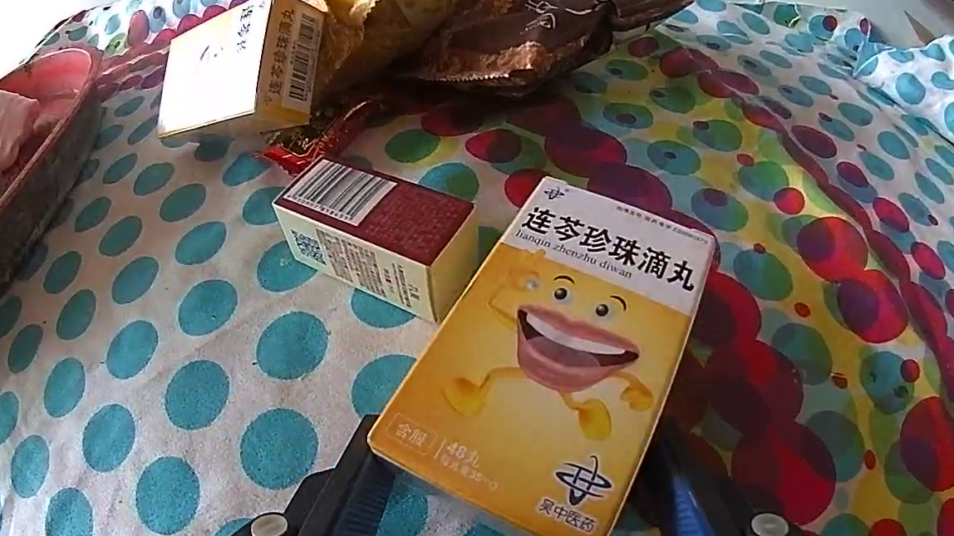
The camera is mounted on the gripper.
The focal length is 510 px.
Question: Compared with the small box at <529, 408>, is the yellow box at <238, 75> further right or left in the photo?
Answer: Left

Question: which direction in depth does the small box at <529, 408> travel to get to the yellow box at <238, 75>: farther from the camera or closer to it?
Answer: Farther

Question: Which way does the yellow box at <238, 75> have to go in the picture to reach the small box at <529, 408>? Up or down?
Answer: Down

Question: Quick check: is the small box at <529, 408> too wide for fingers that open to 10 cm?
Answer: No

